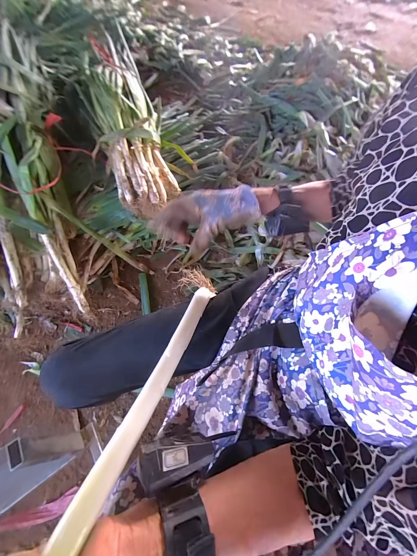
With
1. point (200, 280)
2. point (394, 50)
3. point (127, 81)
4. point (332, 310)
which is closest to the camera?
point (332, 310)

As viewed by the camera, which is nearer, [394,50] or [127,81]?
[127,81]

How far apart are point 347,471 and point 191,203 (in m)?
0.34

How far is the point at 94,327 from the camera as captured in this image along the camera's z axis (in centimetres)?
76.6

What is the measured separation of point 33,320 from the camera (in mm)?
789

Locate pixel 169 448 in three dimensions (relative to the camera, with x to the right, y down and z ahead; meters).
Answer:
(-0.036, 0.160, 0.208)

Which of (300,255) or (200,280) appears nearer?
(200,280)

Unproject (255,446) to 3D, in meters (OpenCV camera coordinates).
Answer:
(0.059, 0.213, 0.280)

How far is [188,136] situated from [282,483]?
1.20 m

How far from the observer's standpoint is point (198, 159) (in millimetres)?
923

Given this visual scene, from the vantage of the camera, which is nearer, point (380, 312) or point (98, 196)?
point (380, 312)

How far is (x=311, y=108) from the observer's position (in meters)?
0.98

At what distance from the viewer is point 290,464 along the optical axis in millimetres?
227

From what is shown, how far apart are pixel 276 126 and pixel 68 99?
2.753 feet

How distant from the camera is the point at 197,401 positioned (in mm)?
353

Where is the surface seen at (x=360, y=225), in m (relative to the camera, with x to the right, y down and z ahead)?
(0.139, -0.048, 0.203)

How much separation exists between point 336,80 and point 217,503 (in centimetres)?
143.6

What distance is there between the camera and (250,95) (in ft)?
3.84

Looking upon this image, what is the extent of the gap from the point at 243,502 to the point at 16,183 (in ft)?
3.00

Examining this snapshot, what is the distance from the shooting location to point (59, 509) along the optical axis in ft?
1.84

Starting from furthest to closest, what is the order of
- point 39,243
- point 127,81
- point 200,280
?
1. point 127,81
2. point 39,243
3. point 200,280

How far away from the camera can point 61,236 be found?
27.85 inches

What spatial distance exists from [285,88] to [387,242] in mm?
1234
